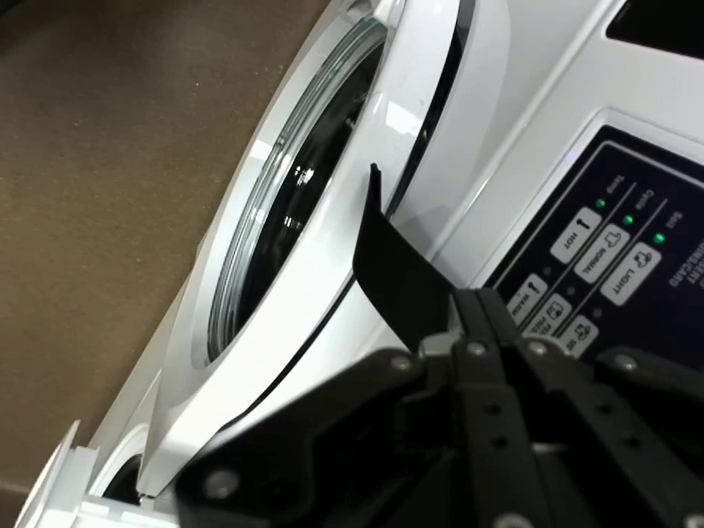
What's the z-distance of point column 357, row 227 from the camera?
about 35.8 cm
Check whether point column 89, row 214 lies at a greater depth than point column 694, row 402. Answer yes or no.
yes
At what distance from the camera does point column 147, row 332 appear?
about 121.1 cm
Which one is less deep in the scene, point column 501, row 28 or point column 12, row 127?
point column 501, row 28
What distance is point column 173, row 211 from the camera at?
about 110.8 cm
How far is it from point column 501, row 28 over to point column 694, row 402?
about 31.6 cm
